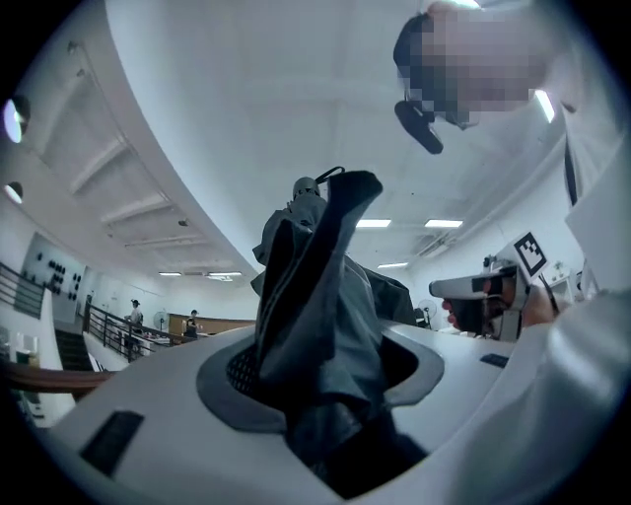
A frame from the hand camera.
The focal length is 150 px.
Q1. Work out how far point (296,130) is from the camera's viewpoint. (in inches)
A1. I'd estimate 74.4 inches.

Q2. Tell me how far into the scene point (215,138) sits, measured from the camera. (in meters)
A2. Close to 1.082 meters.

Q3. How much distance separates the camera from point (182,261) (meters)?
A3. The depth is 4.502 meters.

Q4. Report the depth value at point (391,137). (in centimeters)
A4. The depth is 200.0 centimeters.

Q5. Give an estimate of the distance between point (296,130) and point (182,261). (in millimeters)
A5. Estimated: 5901 millimeters.

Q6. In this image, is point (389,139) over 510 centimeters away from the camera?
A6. No

